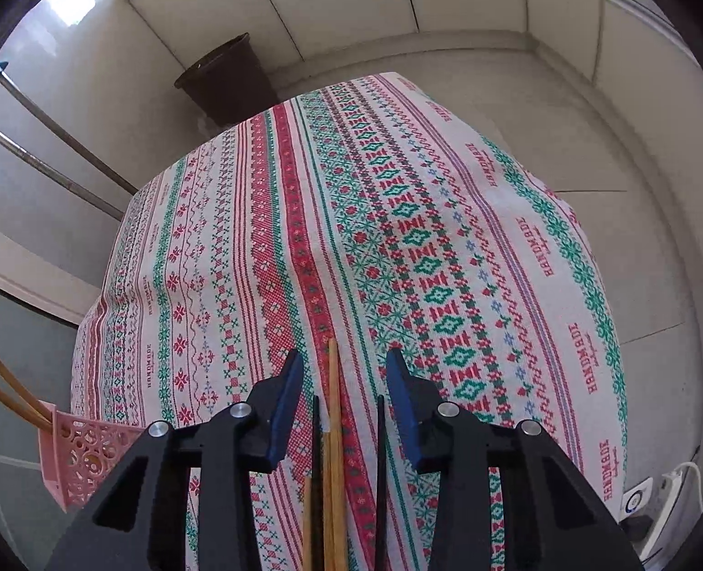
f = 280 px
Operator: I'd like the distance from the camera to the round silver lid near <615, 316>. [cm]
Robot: Not in view
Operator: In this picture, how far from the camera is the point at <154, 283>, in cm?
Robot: 21.7
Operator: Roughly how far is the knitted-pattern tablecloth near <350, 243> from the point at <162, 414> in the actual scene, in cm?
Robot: 20.3
